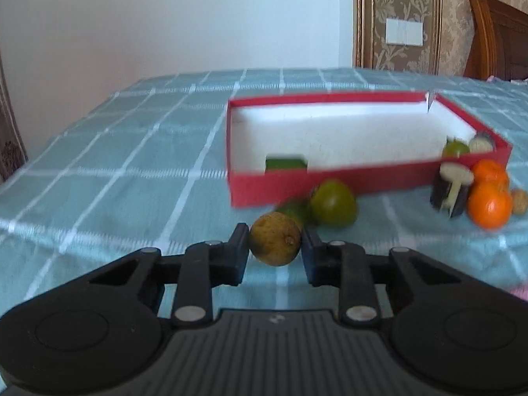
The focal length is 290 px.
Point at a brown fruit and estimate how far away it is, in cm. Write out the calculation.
Position in the image: (274, 235)
Opposite edges: (275, 211), (275, 266)
Apparent size = 266 - 211 = 55 px
Actual size ≈ 2.7 cm
Distance from the camera = focal length · actual size / apparent size = 290 · 2.7 / 55 = 14.2 cm
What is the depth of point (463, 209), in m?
0.210
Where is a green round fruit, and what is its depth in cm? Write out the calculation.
Position in the image: (333, 201)
Opposite edges: (326, 180), (339, 227)
Apparent size = √((339 - 326)² + (227 - 180)²) = 49 px
Actual size ≈ 3.5 cm
Distance from the camera = focal length · actual size / apparent size = 290 · 3.5 / 49 = 20.7 cm
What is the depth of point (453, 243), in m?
0.187
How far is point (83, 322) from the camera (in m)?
0.048
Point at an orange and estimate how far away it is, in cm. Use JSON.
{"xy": [485, 169], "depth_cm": 22.1}
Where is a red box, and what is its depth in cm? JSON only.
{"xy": [359, 127], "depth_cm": 36.9}
